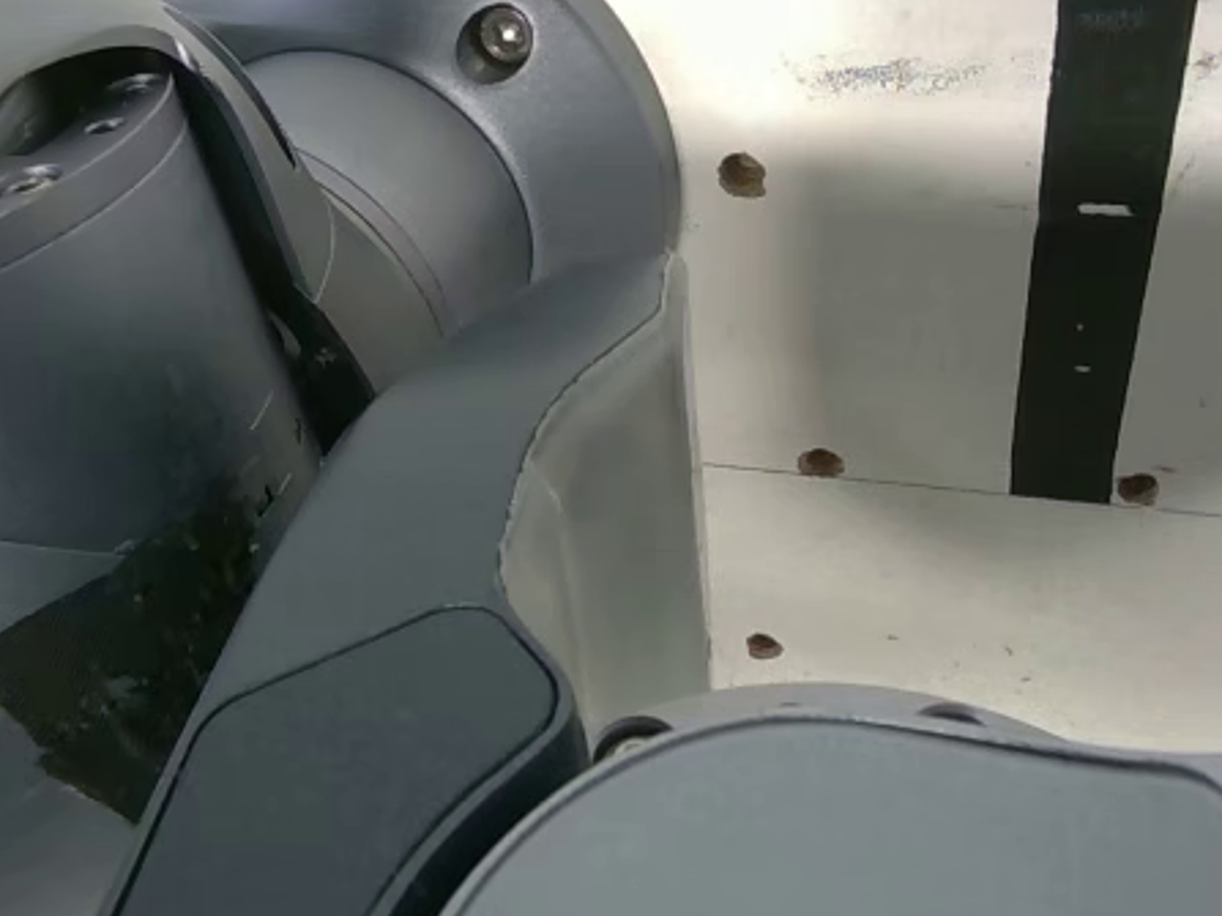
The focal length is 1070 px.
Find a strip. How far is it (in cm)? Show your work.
Position in the image: (1119, 121)
Edge pixels: (1052, 94), (1180, 107)
Size in pixels = sqrt((1180 - 1052)^2 + (107 - 94)^2) = 129 px
Real size ≈ 2.0 cm
Distance from the camera = focal length * real size / size in pixels = 1070 * 2.0 / 129 = 16.6 cm
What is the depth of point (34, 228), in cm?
9.0
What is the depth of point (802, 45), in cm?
17.7
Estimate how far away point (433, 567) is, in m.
0.08
